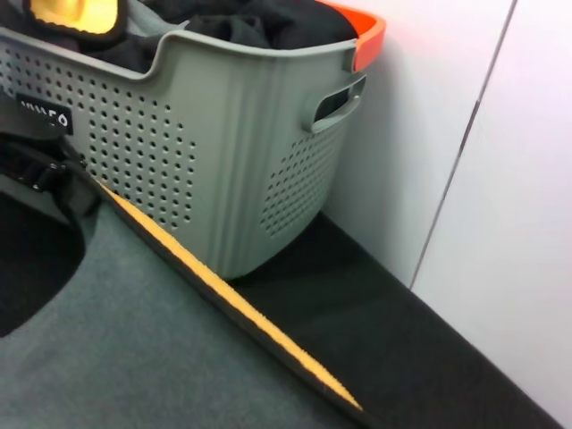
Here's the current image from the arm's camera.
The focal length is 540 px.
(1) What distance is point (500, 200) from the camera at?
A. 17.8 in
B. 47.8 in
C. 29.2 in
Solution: A
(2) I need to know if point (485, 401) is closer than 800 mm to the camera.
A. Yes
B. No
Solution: A
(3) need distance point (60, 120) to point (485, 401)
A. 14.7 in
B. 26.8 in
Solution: A
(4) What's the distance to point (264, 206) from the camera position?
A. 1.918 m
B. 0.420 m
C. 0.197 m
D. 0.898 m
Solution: B
